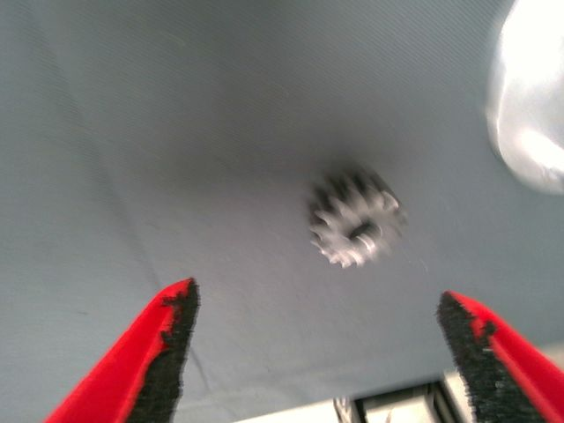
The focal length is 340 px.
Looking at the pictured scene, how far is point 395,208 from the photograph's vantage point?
0.154m

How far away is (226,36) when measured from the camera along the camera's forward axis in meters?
0.119

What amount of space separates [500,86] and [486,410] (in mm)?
130

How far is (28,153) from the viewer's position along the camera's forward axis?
0.427 ft

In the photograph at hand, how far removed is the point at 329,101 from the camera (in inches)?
5.52

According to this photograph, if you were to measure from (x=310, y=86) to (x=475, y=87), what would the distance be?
7.3 cm

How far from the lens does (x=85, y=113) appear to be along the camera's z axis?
125 millimetres

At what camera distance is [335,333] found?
9.51 inches

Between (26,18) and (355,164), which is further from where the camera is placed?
(355,164)

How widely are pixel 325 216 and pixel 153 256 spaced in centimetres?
8.9

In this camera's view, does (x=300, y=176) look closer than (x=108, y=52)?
No

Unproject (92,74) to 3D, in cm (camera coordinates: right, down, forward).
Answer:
(-6.8, -4.9, 11.8)

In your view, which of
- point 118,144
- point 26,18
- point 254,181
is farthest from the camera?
point 254,181

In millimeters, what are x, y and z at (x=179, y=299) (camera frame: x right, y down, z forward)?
(-26, 20, 83)

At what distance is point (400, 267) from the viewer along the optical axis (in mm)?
212

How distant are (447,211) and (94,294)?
196mm

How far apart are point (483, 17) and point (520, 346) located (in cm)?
12.3

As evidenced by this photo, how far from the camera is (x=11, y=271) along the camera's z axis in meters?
0.161

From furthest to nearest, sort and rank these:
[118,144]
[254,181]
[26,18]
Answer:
[254,181] → [118,144] → [26,18]

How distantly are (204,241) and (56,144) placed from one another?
74 mm

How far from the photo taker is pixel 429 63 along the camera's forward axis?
138 mm

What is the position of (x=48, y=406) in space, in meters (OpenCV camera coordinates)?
(-0.164, 0.131, 0.232)
